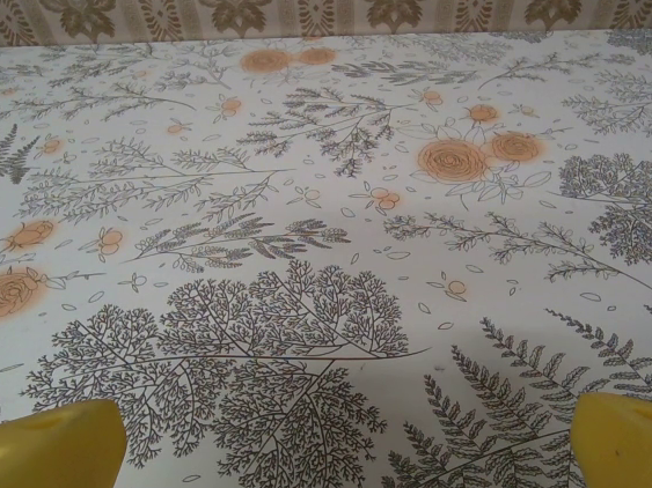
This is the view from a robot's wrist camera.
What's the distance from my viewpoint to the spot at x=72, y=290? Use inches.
That's 9in.
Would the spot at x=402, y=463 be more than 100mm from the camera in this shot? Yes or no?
yes
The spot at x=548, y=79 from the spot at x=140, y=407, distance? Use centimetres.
Best guess: 33cm.
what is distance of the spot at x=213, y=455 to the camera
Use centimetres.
Approximately 16cm.
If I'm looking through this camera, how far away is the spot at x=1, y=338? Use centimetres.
The camera is 20cm from the spot at x=1, y=338.
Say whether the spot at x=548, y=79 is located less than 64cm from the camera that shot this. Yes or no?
yes
